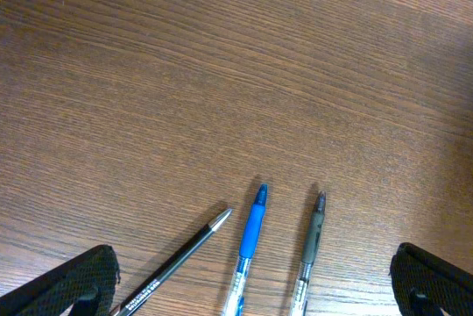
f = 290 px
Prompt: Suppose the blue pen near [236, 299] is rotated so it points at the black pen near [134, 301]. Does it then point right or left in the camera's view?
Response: Left

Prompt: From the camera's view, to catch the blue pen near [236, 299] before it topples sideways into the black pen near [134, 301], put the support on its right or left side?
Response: Left

